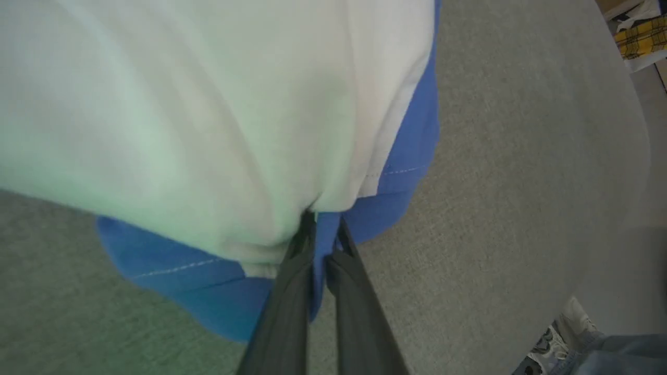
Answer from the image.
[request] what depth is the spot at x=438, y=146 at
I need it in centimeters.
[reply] About 15.5 cm from the camera.
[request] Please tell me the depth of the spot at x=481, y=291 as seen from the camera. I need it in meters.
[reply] It's 0.161 m away.
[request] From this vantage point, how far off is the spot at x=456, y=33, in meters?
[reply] About 0.180 m.
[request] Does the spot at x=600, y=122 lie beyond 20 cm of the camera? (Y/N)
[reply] Y
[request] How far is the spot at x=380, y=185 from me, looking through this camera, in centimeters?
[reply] Close to 13.1 cm.
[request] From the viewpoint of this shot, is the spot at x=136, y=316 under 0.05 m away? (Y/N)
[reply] N
